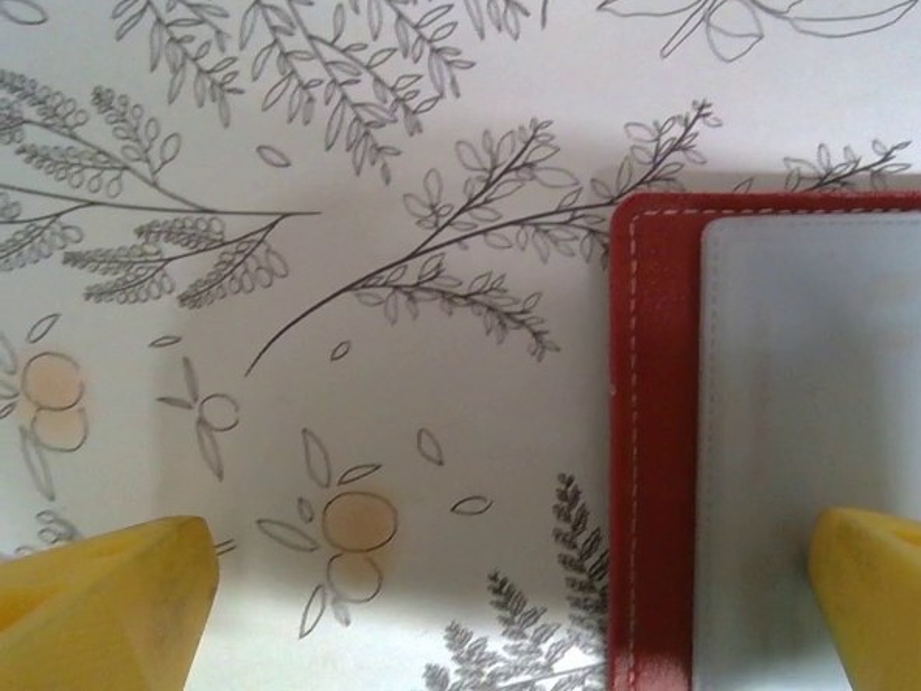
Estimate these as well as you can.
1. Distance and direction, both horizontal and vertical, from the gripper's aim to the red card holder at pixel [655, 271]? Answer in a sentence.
Move the gripper 2.2 cm to the right and 3.6 cm up.
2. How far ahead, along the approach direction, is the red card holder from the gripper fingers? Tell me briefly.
2.1 cm along the approach axis.
